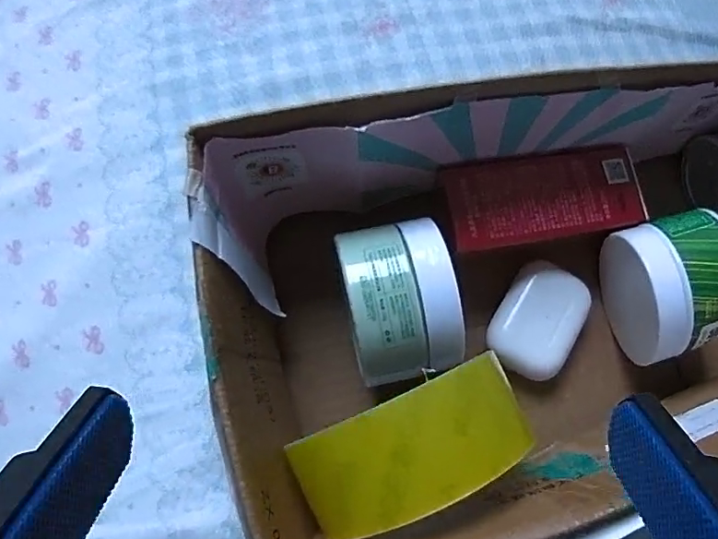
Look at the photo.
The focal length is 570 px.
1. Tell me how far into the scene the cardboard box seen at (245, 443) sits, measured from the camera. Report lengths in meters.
0.178 m
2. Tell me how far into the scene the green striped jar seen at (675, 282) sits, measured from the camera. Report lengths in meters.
0.222 m
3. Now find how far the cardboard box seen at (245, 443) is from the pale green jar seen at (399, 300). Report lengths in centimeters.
7.8 cm
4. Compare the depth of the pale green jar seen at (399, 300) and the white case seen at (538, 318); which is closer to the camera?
the pale green jar
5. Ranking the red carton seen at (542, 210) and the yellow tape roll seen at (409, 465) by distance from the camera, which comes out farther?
the red carton
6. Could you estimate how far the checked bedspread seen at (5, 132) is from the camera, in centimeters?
29.8 cm
